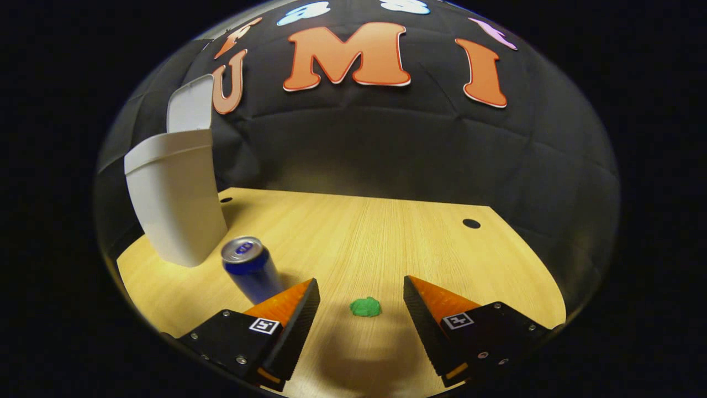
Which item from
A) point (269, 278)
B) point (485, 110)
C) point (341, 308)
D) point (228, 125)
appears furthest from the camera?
point (228, 125)

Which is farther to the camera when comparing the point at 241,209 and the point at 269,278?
the point at 241,209

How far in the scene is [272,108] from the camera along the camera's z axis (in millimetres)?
426

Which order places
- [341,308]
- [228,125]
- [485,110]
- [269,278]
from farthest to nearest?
[228,125] > [485,110] > [341,308] > [269,278]

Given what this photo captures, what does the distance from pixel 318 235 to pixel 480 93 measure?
0.601 m

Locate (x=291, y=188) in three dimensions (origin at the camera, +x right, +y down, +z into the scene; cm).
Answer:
(-21.2, -5.9, 57.7)

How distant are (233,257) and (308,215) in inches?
11.66

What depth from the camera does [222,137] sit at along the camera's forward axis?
497mm

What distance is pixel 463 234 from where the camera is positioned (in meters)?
0.347

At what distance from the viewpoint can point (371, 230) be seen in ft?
1.214

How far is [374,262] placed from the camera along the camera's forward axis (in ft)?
0.906

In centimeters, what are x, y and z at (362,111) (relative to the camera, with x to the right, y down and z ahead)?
(2.3, -27.2, 40.3)

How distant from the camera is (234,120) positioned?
459 millimetres

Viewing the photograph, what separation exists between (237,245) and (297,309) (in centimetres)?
10.5

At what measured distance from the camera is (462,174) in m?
0.447

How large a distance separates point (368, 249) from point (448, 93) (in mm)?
481

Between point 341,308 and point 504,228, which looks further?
point 504,228

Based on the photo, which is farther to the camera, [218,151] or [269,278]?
[218,151]

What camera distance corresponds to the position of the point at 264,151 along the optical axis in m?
0.514

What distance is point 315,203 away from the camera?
0.495m

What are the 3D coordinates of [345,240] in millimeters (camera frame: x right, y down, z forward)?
(-16, 80, 336)

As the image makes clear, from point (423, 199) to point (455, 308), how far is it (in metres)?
0.477

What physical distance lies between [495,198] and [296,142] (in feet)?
2.231
